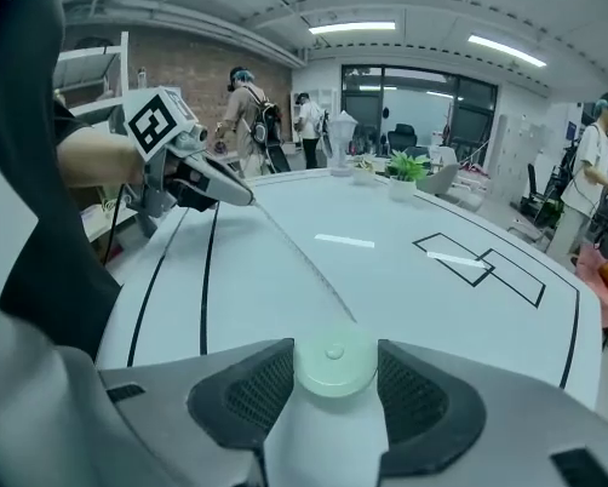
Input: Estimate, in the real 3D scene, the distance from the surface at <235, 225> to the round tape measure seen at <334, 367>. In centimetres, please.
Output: 27.0 cm
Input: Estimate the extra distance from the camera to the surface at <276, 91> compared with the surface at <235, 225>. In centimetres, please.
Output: 306.6 cm
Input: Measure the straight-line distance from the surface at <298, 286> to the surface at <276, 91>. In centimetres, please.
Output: 465.8 cm
